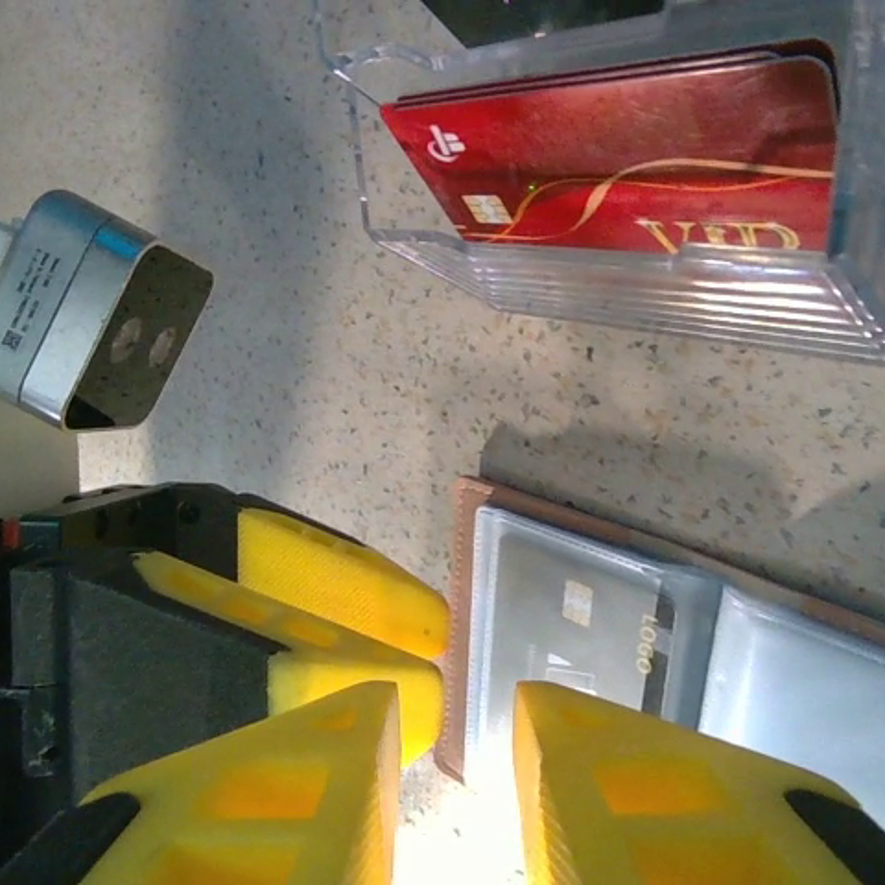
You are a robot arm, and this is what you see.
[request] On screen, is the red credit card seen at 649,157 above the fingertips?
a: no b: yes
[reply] b
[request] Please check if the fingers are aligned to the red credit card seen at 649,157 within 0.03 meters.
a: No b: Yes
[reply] a
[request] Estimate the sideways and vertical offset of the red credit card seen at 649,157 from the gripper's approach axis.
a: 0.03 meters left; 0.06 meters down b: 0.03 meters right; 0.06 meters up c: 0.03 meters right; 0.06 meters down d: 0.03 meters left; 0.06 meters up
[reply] b
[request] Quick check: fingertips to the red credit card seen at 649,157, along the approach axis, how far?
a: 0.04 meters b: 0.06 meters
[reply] b
